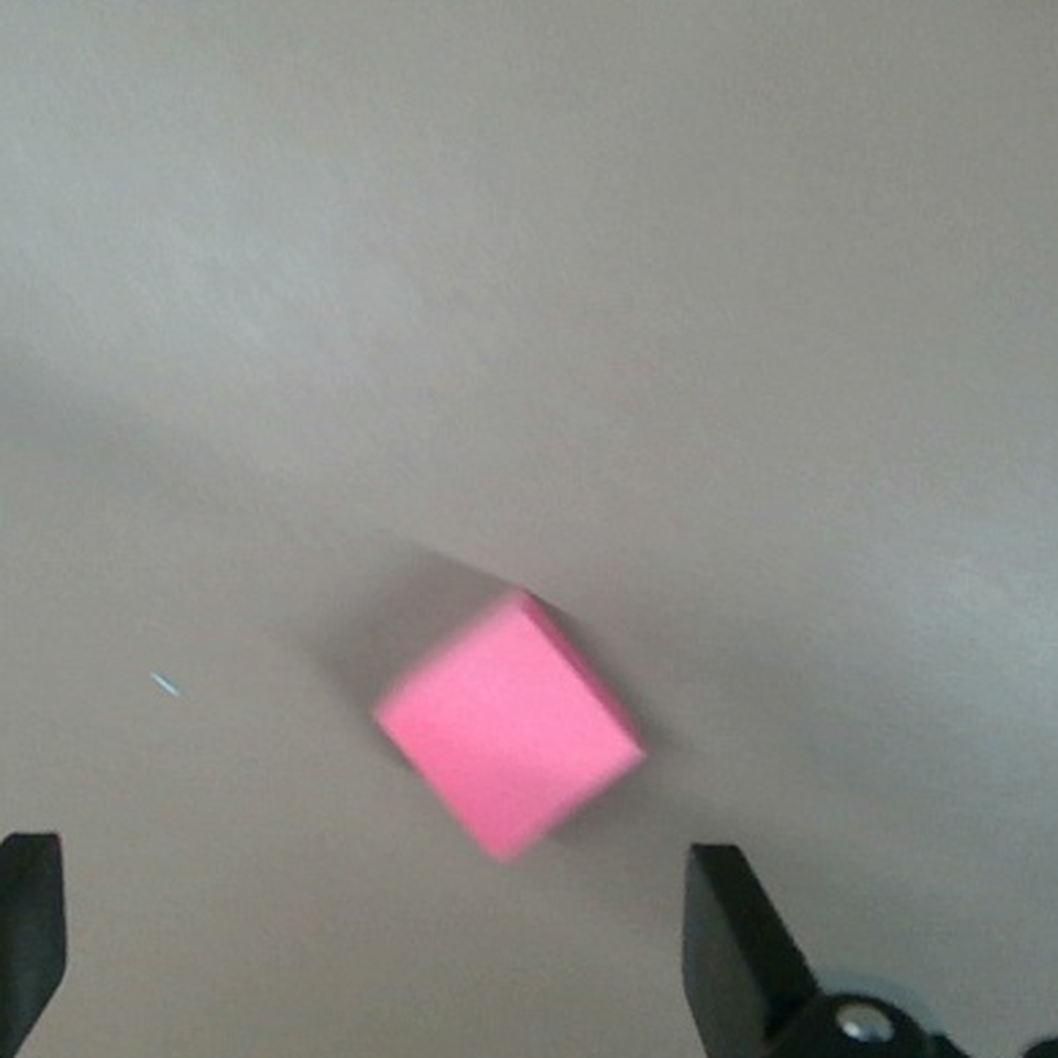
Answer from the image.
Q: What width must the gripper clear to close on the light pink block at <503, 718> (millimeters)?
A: About 63 millimeters.
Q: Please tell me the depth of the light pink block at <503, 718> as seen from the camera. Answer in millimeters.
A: About 340 millimeters.
